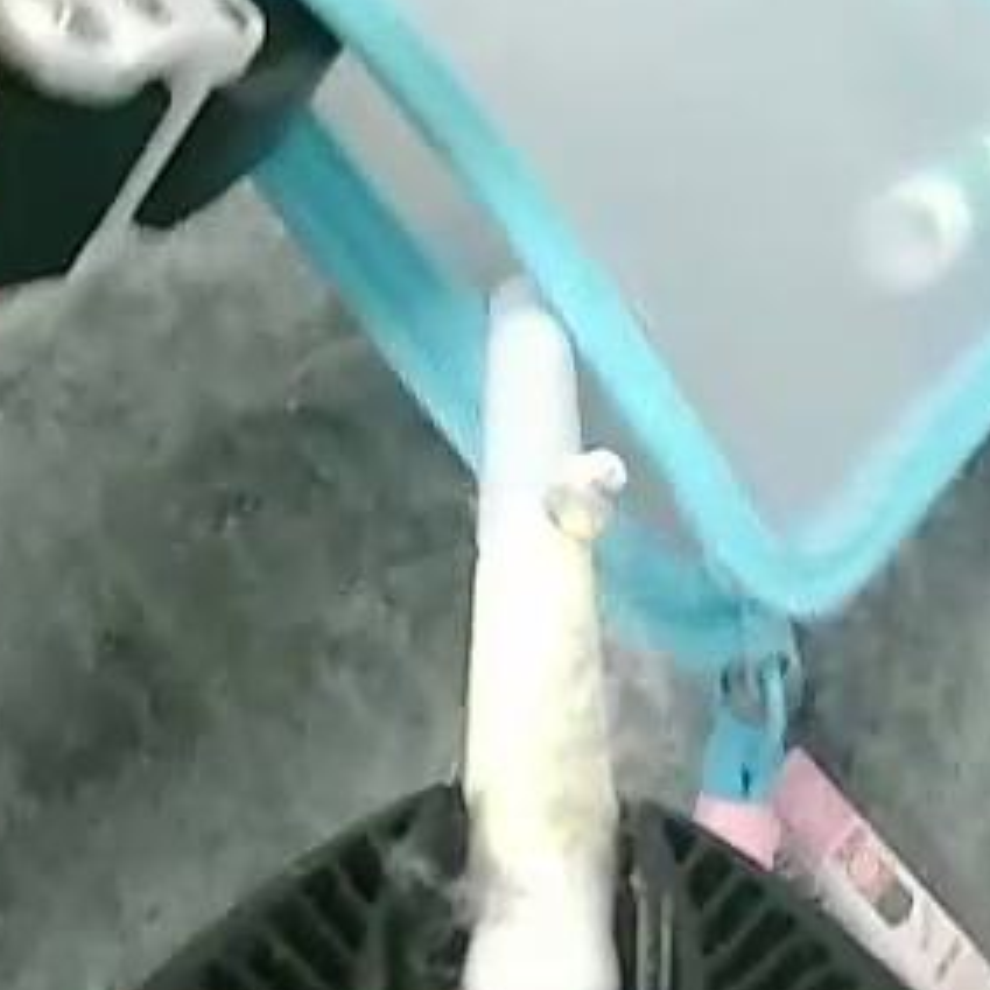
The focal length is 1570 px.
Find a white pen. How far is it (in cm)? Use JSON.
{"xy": [536, 774], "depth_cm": 13.8}
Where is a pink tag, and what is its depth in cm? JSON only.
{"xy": [862, 879], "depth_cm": 30.0}
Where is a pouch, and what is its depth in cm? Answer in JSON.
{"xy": [725, 145], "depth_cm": 27.3}
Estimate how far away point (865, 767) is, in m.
0.318
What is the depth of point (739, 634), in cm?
25.4
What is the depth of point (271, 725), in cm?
29.2
